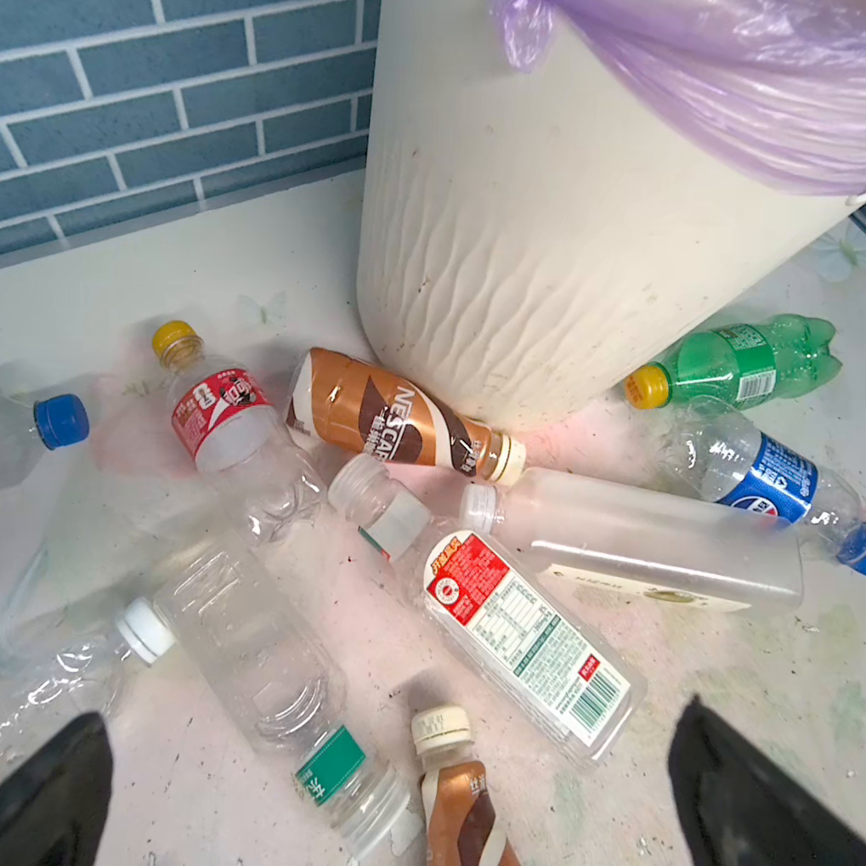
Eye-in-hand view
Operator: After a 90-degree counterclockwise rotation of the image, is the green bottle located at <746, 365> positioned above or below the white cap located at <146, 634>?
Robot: above
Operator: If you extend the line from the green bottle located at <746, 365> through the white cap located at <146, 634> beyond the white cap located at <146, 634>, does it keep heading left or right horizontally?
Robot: left
